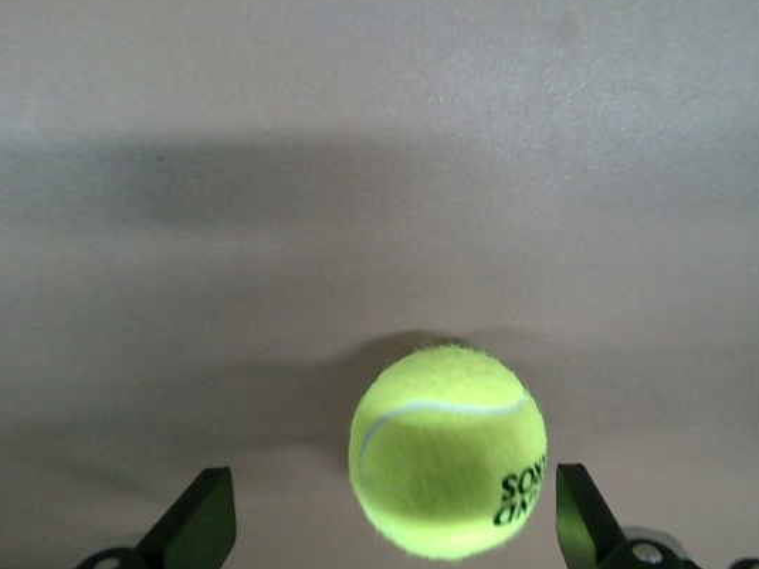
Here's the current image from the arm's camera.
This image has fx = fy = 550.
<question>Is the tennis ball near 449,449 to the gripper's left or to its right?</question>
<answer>right</answer>
